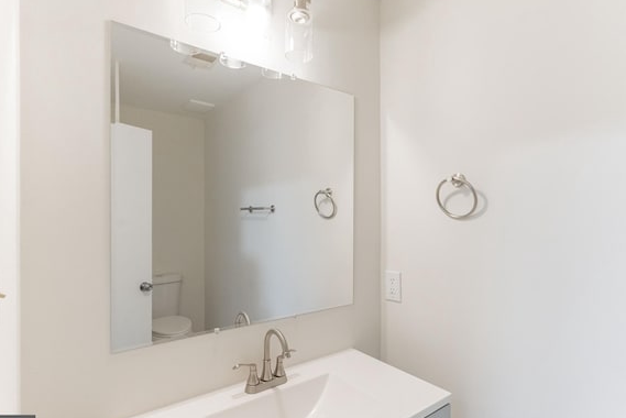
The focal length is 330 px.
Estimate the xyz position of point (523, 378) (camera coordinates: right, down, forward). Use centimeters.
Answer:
(69, 56, 110)

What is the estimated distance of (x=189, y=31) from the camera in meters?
1.00

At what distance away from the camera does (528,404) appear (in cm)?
108

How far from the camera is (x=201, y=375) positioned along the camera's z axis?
1024 mm

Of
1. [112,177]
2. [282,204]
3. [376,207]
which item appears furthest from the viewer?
[376,207]

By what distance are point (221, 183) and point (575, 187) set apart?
1.10 meters

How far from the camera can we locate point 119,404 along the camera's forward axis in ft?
2.90

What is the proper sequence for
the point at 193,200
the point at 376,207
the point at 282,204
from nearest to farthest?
the point at 193,200
the point at 282,204
the point at 376,207

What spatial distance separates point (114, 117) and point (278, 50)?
0.61m

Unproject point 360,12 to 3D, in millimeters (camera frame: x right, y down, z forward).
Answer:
(208, -867, 1455)

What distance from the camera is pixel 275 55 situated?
1.20m

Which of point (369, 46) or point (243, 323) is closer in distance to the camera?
point (243, 323)

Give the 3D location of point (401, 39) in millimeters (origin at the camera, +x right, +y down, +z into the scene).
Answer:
(385, -745, 1446)

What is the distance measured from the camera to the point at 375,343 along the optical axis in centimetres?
151

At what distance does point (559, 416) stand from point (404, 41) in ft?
4.81

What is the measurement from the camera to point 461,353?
125 centimetres

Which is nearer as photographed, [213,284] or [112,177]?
[112,177]

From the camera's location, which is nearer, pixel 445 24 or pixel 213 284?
pixel 213 284

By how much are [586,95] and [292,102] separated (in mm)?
947

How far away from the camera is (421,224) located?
4.51 ft

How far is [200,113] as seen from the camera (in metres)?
1.07

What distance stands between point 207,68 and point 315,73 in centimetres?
44

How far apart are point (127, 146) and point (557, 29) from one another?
134 centimetres
